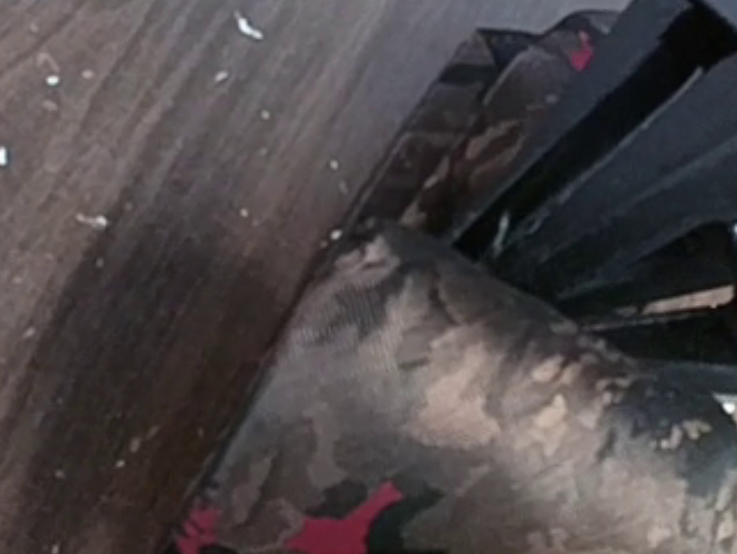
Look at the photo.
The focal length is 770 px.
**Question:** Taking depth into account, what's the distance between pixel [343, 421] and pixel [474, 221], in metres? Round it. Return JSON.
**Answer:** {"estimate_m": 0.06}

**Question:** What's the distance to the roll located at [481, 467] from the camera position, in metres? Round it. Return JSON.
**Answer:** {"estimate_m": 0.09}

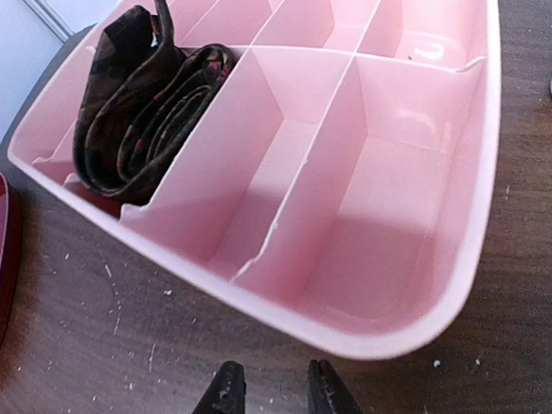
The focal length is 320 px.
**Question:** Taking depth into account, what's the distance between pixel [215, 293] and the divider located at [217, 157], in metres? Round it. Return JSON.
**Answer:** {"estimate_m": 0.09}

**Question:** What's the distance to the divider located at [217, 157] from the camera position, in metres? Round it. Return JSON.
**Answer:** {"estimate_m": 0.16}

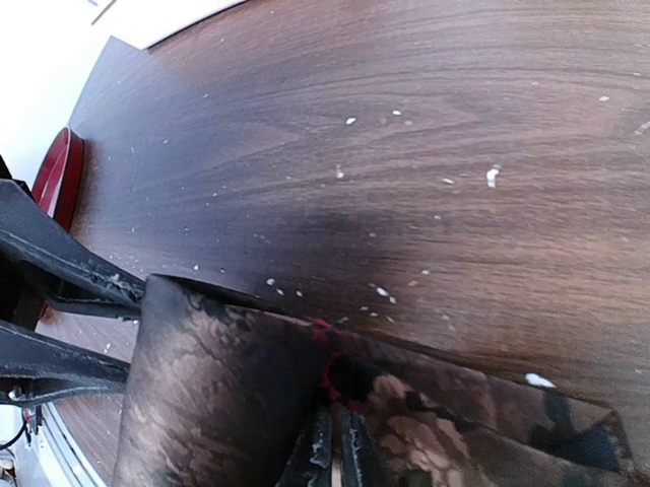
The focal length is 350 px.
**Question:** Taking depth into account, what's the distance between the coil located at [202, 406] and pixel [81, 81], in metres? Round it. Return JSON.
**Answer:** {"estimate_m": 0.78}

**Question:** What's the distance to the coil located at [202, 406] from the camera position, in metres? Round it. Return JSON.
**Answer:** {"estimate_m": 0.07}

